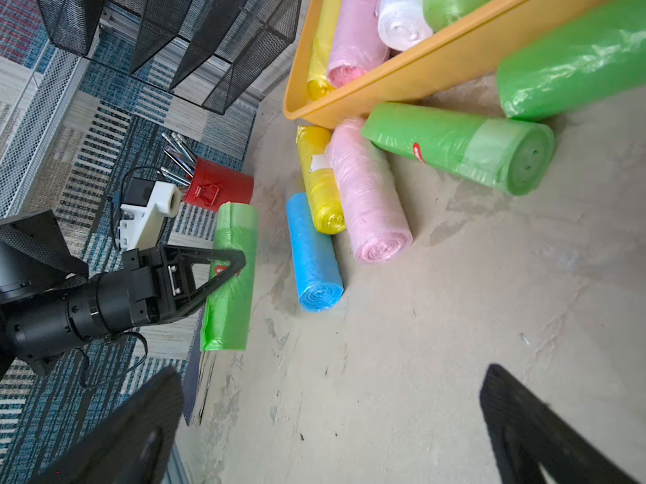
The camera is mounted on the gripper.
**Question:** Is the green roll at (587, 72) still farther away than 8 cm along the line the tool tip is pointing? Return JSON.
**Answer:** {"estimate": true}

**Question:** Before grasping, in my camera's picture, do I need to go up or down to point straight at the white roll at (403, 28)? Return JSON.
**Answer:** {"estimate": "up"}

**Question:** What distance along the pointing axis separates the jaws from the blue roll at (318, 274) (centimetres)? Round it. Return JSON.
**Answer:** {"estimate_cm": 19}

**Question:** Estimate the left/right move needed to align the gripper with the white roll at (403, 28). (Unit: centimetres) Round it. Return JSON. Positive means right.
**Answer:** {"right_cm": 6}

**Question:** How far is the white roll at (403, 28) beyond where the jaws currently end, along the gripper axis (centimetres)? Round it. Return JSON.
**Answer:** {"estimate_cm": 21}

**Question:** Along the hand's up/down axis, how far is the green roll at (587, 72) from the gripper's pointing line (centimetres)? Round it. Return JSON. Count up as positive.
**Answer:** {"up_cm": 7}

